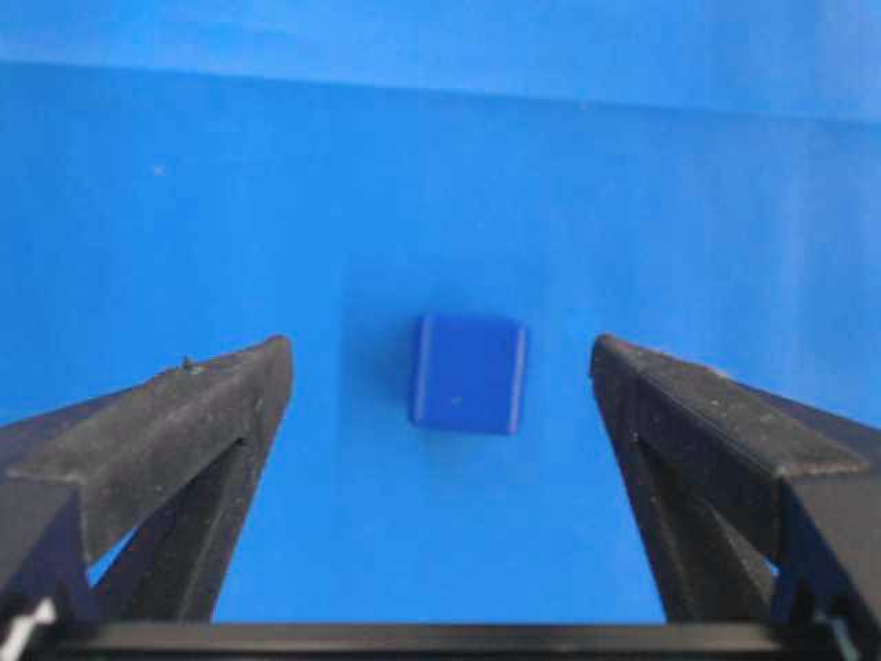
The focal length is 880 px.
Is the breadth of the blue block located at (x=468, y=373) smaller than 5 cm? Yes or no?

yes

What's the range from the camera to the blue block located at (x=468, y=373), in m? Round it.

0.31 m

